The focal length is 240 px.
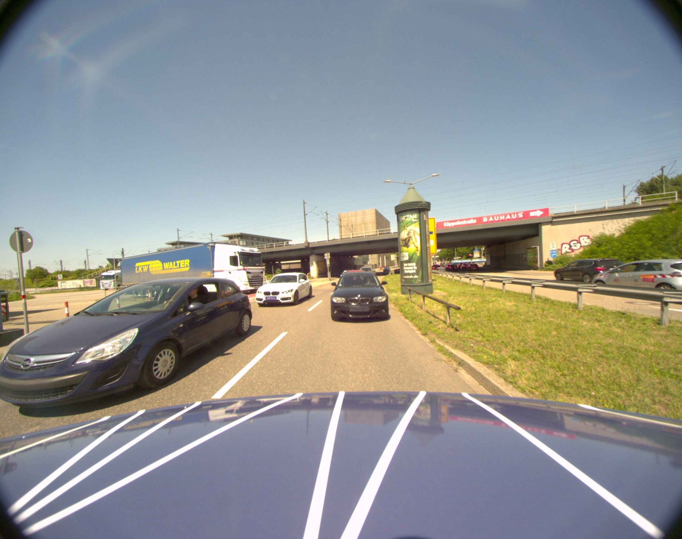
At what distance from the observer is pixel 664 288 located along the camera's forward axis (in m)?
9.11

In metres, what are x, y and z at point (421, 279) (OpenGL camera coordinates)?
(3.66, -0.34, -11.14)

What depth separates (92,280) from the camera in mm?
74672

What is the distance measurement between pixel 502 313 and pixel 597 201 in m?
32.7

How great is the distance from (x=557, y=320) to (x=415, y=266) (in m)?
5.47

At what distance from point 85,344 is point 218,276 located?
651 inches

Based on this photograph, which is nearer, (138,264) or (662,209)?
(138,264)

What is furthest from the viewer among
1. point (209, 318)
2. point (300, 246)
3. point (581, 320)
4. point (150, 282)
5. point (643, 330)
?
point (300, 246)

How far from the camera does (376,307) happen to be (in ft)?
22.1

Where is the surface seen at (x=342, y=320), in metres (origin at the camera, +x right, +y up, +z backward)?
(0.01, -1.35, -6.72)

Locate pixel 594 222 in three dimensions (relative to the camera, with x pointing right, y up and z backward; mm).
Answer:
(29288, 5722, -27851)

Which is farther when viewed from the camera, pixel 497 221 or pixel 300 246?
pixel 300 246

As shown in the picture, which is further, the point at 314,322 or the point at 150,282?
the point at 150,282

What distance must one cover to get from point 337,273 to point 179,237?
45.1m

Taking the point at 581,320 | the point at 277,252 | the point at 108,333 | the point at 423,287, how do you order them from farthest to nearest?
the point at 277,252, the point at 423,287, the point at 581,320, the point at 108,333

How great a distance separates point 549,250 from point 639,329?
31.4 m

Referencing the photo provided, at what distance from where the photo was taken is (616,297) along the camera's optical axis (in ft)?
19.4

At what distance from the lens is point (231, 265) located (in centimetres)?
1794

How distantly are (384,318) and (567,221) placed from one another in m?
35.0

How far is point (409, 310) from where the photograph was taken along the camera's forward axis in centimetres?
821

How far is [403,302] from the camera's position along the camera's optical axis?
990 centimetres

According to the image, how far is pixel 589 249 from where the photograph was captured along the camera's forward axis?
24502 mm

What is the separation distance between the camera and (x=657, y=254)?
794 inches
